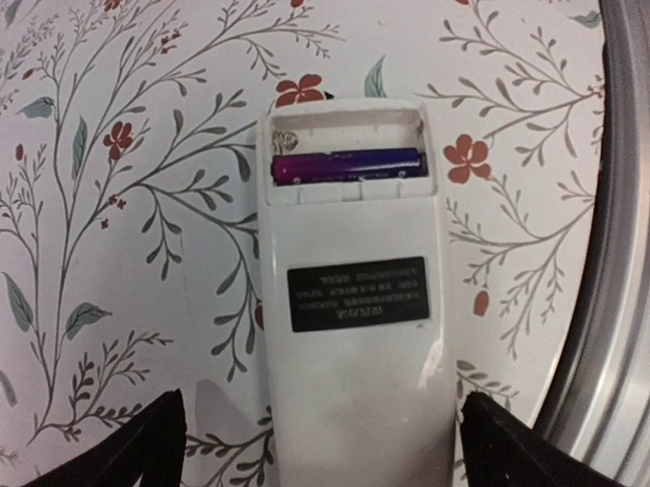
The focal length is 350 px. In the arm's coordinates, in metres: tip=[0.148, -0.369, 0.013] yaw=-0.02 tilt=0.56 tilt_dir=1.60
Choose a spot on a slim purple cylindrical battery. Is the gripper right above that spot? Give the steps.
Slim purple cylindrical battery: at (378, 162)
Spot straight below the gripper: (323, 414)
Error right in the picture ≈ 0.017 m
Error up in the picture ≈ 0.073 m
Picture right, in the arm's axes = (cos(yaw), sin(yaw)) = (cos(-0.02), sin(-0.02)) = (1.000, -0.020)
Picture up, in the arm's axes = (-sin(yaw), cos(yaw)) = (0.020, 1.000)
Move = error right * picture right + error up * picture up = 0.017 * (1.000, -0.020) + 0.073 * (0.020, 1.000) = (0.018, 0.073) m
New position = tip + move = (0.148, -0.369) + (0.018, 0.073) = (0.166, -0.296) m
Length of the move = sqrt(0.018^2 + 0.073^2) = 0.075 m
Lined up (within 0.02 m)? 0.075 >= 0.02, so no
